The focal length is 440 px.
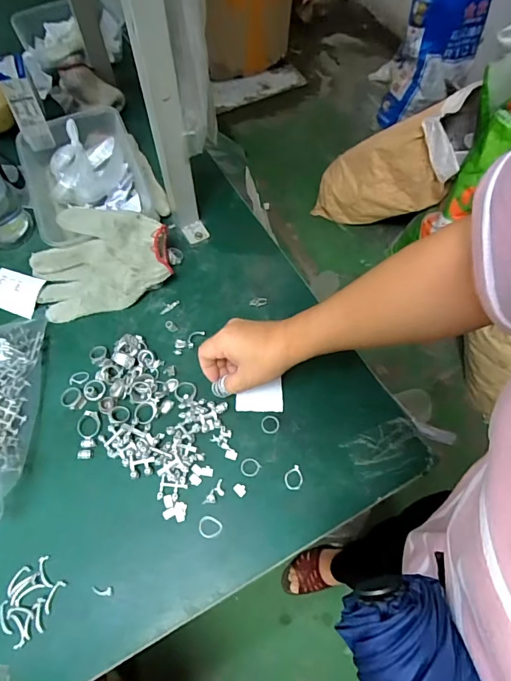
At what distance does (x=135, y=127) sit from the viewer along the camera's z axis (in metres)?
0.700

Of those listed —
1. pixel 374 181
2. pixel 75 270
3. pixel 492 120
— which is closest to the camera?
pixel 75 270

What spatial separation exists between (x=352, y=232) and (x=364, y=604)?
1400 mm

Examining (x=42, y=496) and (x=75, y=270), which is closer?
(x=42, y=496)

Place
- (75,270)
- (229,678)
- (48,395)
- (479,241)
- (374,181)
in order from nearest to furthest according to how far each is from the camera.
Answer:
(479,241), (48,395), (75,270), (229,678), (374,181)

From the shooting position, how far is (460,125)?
124.1cm

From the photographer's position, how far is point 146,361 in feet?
1.698

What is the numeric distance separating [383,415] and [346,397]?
0.045 metres

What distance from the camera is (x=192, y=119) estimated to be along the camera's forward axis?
1.589 feet

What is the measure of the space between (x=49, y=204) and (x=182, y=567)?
49.4cm

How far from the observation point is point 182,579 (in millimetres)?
414

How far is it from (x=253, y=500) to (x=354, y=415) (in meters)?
0.146

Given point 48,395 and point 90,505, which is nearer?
point 90,505

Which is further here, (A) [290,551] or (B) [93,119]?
(B) [93,119]

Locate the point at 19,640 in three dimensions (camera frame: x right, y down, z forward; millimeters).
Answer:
(-218, 278, 386)

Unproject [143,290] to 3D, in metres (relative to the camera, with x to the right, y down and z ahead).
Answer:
(-0.143, -0.063, 0.552)

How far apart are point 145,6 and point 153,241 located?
22.4cm

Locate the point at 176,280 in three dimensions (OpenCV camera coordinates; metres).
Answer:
(-0.105, -0.079, 0.576)

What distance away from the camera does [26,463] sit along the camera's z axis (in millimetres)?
462

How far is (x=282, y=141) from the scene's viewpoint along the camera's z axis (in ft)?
5.615

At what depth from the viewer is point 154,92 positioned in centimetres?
44.7

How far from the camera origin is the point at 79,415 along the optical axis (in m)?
0.483

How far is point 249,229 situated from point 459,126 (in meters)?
0.960
